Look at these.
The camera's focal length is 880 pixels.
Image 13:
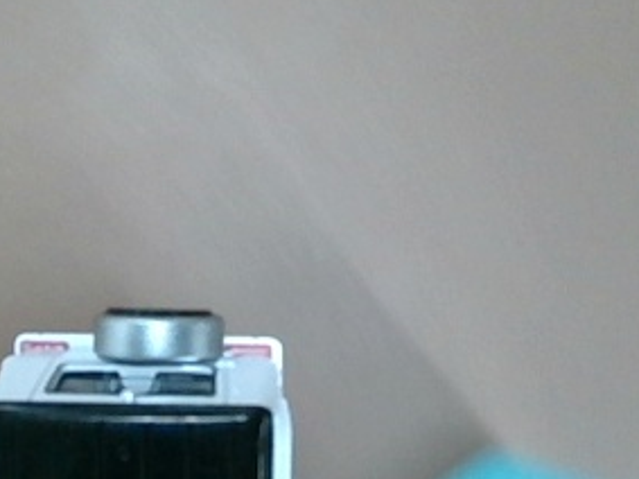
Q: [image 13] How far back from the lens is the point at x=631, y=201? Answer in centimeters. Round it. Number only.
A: 34
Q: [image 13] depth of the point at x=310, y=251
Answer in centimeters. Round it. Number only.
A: 32
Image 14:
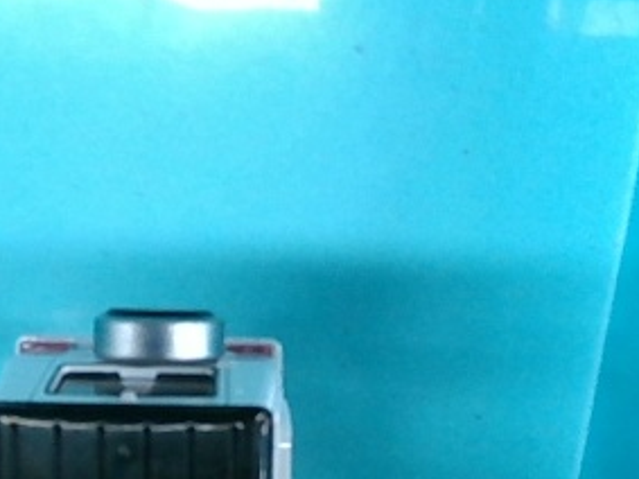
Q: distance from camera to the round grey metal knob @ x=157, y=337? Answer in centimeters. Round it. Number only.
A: 13
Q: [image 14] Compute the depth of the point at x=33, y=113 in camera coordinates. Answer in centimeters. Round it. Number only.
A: 21
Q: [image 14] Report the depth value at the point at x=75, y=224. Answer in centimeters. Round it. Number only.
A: 21
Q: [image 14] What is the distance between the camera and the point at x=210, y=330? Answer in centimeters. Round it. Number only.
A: 14
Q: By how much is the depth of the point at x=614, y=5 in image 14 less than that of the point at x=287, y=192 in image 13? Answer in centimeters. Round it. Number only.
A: 9
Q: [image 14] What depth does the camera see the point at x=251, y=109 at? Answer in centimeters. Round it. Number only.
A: 21
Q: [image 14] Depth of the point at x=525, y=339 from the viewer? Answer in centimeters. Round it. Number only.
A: 23
